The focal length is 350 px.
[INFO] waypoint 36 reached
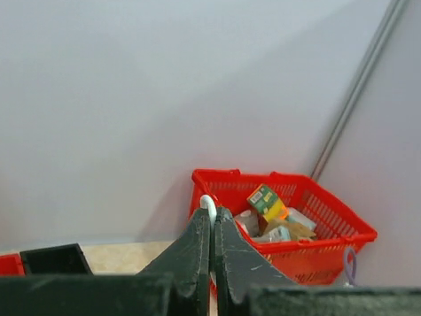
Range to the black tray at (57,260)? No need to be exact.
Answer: Approximately 747 millimetres
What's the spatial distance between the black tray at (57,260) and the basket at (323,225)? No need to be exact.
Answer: Approximately 754 millimetres
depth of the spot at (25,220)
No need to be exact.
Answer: Approximately 797 millimetres
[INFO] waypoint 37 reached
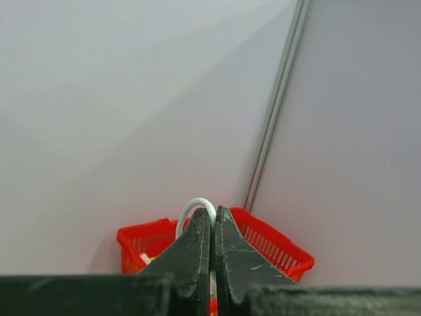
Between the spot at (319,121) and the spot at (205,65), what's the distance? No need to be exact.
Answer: Approximately 354 millimetres
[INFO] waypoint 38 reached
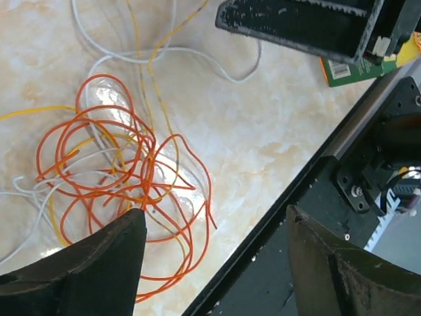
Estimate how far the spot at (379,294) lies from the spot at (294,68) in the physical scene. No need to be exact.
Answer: Approximately 328 millimetres
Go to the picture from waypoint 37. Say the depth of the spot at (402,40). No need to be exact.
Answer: Approximately 805 millimetres
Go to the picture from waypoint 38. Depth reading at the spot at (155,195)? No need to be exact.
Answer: Approximately 280 millimetres
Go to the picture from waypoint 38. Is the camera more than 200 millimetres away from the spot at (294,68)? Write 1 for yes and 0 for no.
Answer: 1
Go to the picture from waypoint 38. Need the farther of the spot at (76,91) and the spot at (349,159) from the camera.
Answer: The spot at (349,159)
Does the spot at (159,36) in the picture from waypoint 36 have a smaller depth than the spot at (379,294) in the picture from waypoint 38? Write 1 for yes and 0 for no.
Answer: 0
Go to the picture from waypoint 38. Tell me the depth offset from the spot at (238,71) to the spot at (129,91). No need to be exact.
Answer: Approximately -53 millimetres
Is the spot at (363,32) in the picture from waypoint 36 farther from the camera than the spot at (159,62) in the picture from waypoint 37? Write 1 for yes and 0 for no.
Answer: 1
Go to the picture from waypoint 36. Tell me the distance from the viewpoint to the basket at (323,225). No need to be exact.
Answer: Approximately 1062 millimetres
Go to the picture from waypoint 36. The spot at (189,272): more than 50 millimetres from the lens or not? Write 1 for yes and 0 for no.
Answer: 1
